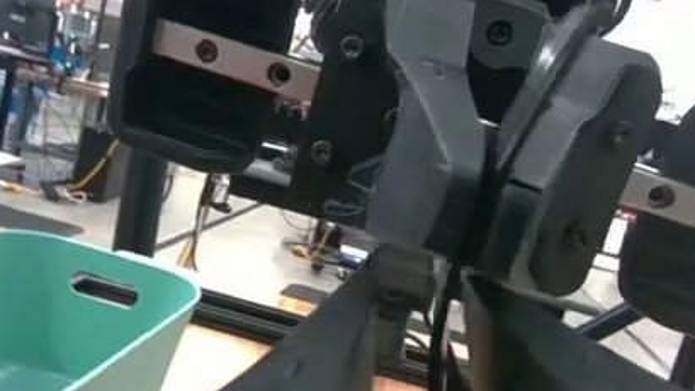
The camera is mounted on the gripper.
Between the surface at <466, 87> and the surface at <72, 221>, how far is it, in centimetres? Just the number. 396.1
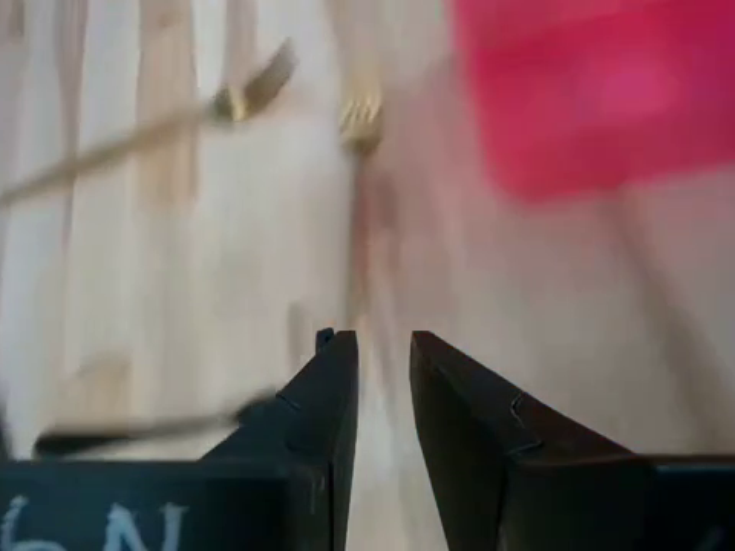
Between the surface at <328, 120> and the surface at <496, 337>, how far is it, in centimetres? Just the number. 15.6
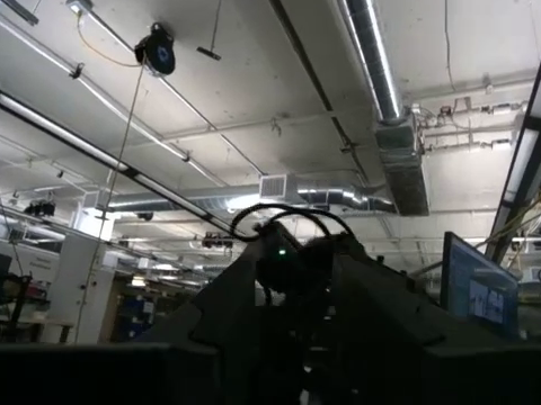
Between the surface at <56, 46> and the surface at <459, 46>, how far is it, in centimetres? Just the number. 275.9
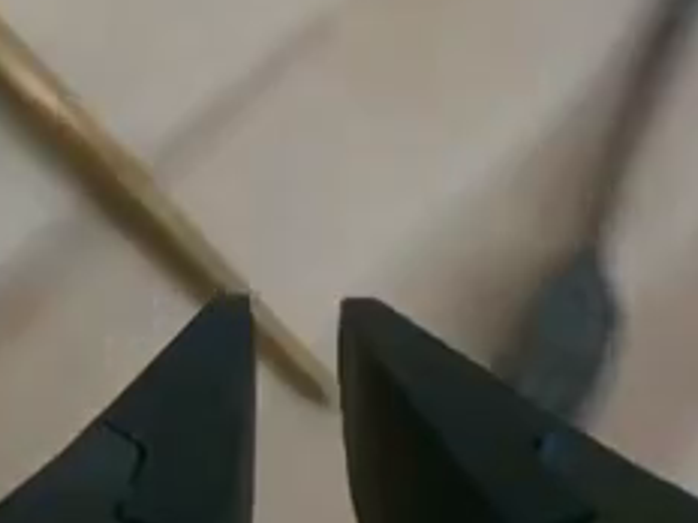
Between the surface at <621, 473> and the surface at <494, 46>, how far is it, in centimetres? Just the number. 14.4
